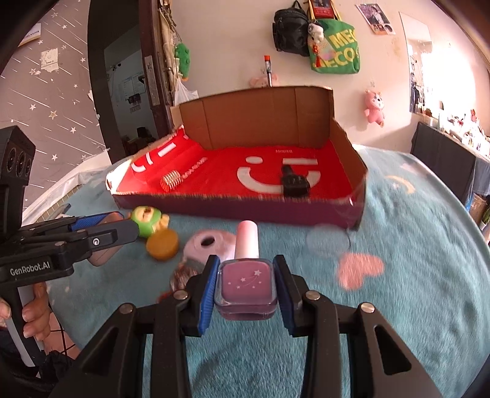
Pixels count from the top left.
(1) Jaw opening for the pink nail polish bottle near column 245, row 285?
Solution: 3.1 cm
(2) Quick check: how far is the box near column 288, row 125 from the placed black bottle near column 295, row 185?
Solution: 20.8 cm
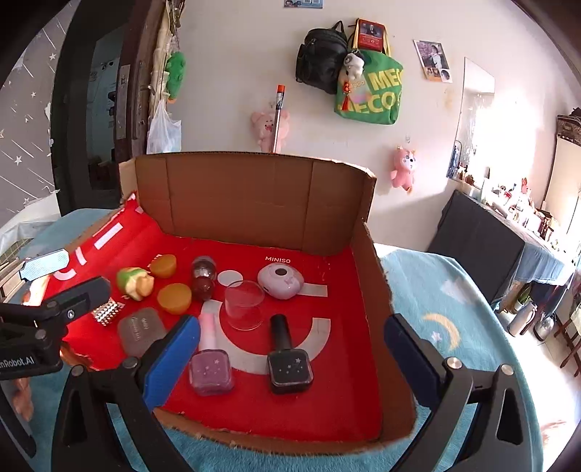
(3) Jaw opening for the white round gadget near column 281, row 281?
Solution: 4.9 cm
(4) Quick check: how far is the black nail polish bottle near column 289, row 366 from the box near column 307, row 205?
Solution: 19.9 cm
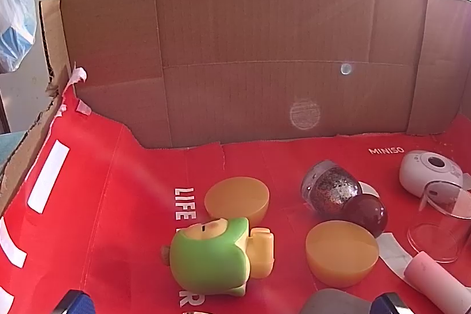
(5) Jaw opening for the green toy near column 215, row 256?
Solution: 3.3 cm
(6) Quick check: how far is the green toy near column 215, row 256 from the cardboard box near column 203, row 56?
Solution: 15.6 cm
